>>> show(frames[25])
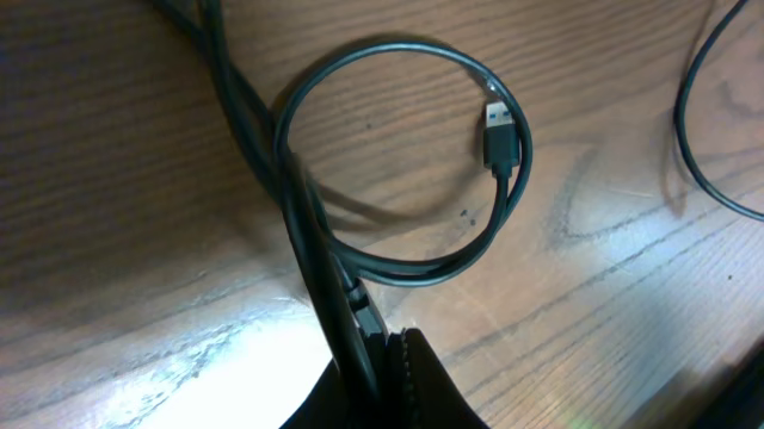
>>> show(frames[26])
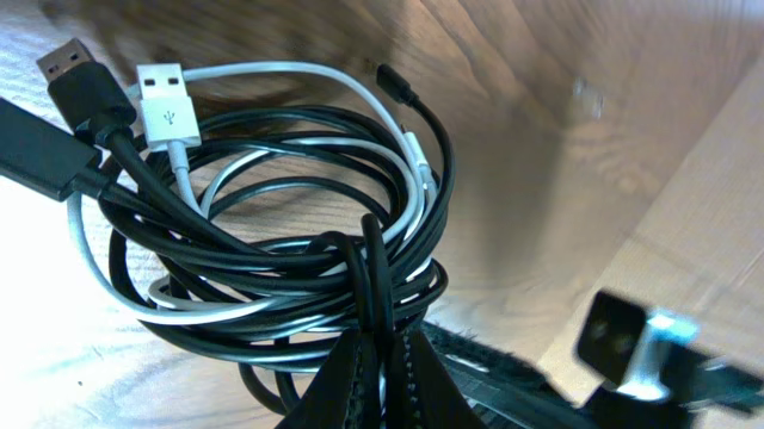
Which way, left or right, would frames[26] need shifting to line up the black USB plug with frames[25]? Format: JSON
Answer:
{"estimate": "right"}
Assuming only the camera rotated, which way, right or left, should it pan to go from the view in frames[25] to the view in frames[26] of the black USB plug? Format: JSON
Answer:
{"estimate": "right"}
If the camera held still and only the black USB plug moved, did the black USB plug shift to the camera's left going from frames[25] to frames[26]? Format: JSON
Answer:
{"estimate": "yes"}
